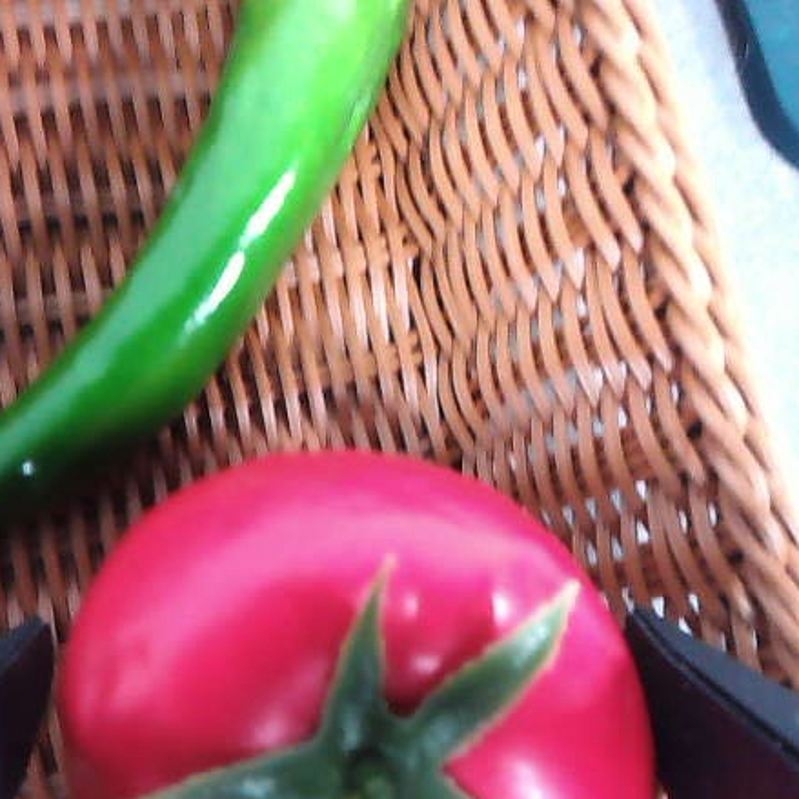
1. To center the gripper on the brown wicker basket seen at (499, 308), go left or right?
Right.
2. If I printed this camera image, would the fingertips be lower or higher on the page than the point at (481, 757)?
Higher.
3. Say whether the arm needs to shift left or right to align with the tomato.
Left.
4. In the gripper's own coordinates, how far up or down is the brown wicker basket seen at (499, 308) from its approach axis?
Up by 3.8 centimetres.
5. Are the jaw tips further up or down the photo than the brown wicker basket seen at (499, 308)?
Down.
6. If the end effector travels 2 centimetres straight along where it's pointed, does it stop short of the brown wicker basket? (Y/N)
Y.
